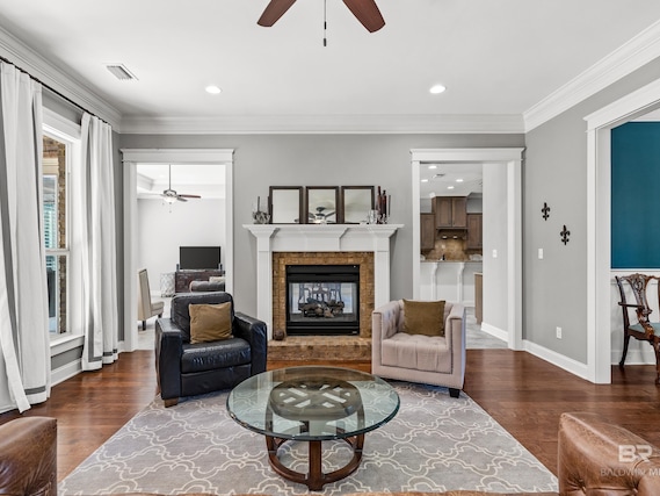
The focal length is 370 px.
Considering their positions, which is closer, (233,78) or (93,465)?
(93,465)

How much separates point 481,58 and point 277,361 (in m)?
3.57

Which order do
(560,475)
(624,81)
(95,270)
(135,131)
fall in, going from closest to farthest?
(560,475) < (624,81) < (95,270) < (135,131)

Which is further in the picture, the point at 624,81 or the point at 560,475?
the point at 624,81

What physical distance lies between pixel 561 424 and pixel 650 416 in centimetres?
224

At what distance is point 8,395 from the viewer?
2.78m

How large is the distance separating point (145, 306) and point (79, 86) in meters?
3.18

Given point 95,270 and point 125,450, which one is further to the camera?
point 95,270

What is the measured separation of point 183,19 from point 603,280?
4.18 m

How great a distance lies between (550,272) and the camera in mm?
4204

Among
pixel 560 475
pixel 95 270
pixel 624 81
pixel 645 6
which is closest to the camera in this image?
pixel 560 475

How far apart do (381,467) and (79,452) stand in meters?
1.84

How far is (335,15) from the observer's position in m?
2.58

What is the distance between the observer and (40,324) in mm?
2984

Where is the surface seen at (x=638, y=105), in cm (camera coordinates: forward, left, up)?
(305, -250, 116)

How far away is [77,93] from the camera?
143 inches

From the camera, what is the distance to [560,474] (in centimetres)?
126

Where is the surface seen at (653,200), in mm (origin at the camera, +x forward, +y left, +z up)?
(3958, -3391, 499)

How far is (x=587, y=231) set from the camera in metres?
3.64

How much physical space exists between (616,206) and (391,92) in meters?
2.64

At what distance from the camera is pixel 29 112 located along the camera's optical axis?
9.71 ft

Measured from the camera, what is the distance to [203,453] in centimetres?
226

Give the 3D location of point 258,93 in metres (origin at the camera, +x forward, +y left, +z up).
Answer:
(3.86, 0.75, 1.60)
